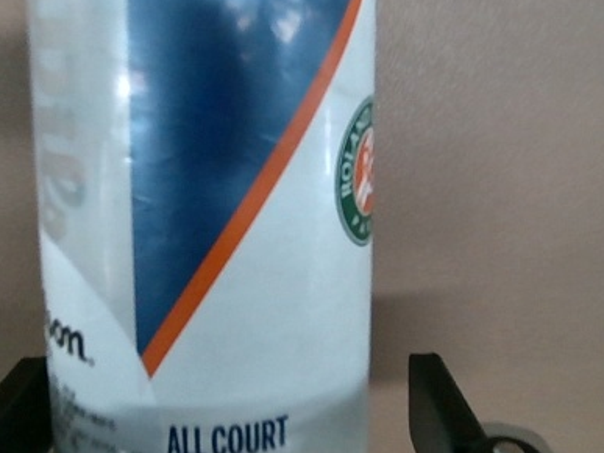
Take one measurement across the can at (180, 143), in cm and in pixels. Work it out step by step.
Real size ≈ 6.4 cm
Edge pixels: (35, 143), (372, 143)
Size in the image = 372 − 35 = 337 px
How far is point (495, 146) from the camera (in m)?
0.172
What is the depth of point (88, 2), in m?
0.100
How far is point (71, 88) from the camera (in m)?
0.104
